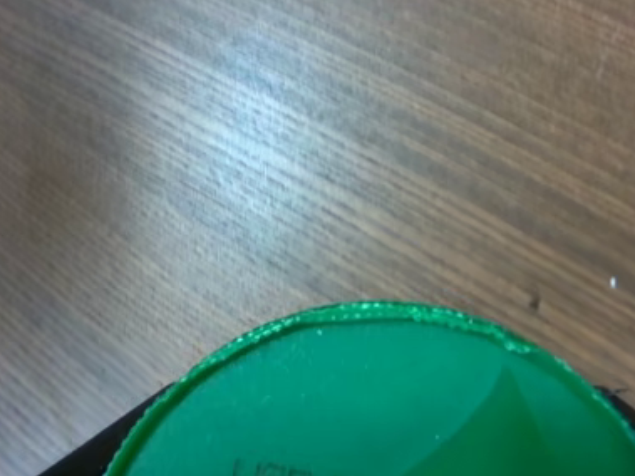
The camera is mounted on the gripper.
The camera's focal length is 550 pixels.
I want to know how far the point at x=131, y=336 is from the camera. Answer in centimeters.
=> 16.4 centimeters
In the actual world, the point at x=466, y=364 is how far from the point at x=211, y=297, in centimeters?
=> 11.0 centimeters
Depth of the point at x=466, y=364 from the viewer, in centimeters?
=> 6.0 centimeters
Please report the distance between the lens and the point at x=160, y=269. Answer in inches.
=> 6.5 inches
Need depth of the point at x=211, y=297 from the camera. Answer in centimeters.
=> 16.0 centimeters
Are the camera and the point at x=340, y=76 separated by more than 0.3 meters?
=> no
